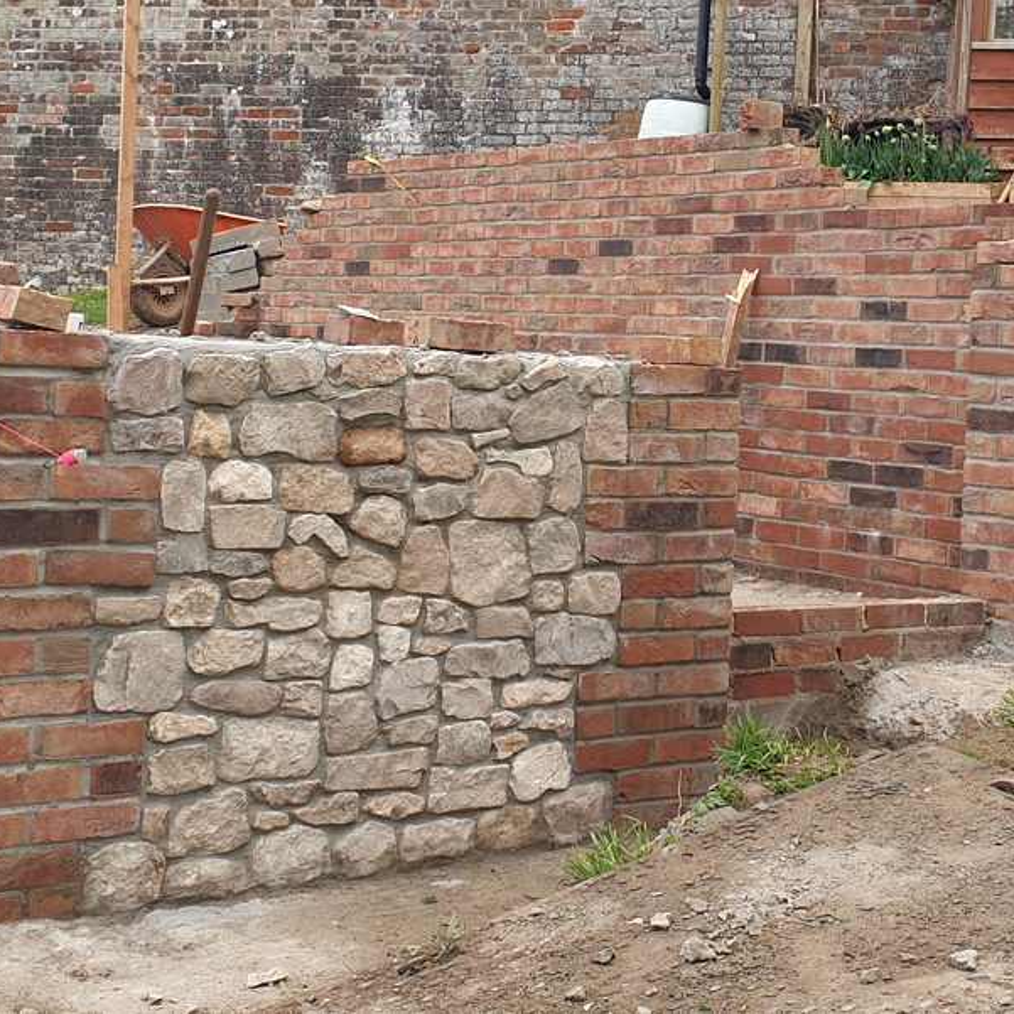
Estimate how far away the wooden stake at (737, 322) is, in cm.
615.2
